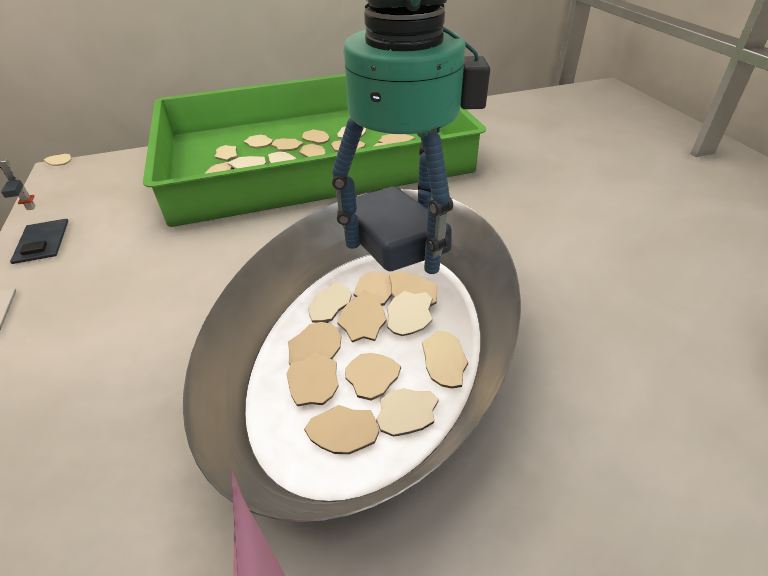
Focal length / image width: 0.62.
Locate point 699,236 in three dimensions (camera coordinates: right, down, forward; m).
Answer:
(0.746, -0.122, 1.141)

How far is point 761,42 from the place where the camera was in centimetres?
123.1

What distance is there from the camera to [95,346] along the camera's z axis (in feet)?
3.074

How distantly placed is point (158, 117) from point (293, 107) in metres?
0.446

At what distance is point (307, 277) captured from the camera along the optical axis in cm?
103.1

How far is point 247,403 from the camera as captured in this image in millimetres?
820

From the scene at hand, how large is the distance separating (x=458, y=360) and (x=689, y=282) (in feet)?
1.821

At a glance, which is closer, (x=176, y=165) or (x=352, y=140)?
(x=352, y=140)

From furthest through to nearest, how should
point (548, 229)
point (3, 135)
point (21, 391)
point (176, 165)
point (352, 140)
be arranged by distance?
point (3, 135)
point (176, 165)
point (548, 229)
point (21, 391)
point (352, 140)

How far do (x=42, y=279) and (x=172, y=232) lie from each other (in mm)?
296

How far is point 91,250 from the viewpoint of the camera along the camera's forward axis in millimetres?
1170

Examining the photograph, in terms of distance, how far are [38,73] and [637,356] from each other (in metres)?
2.180

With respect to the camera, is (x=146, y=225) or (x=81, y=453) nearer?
(x=81, y=453)

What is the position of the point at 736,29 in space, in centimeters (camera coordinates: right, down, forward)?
(110.3, -80.9, 151.0)

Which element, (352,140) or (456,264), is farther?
(456,264)

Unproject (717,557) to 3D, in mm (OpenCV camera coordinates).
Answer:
(435, 352, 630)

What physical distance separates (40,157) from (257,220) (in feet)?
4.458

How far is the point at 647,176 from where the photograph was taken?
135.3cm

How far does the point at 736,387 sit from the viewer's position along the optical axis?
82.4 cm

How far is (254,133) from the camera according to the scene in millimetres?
1620

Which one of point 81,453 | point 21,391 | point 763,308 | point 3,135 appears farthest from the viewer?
point 3,135

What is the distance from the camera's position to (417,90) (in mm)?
375

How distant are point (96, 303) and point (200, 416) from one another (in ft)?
1.660
